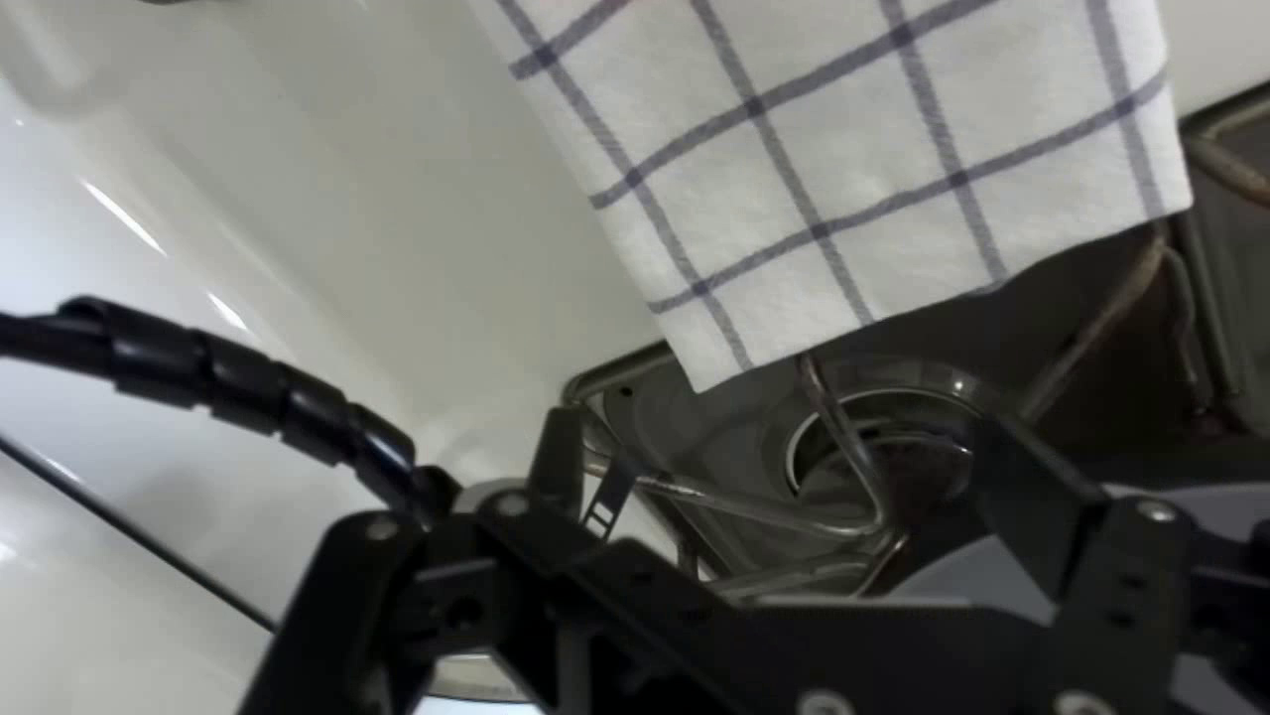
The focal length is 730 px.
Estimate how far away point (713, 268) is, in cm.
21.4
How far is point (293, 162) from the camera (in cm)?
25.4
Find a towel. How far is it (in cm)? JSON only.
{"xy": [852, 150], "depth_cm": 18.7}
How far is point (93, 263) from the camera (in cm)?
27.5
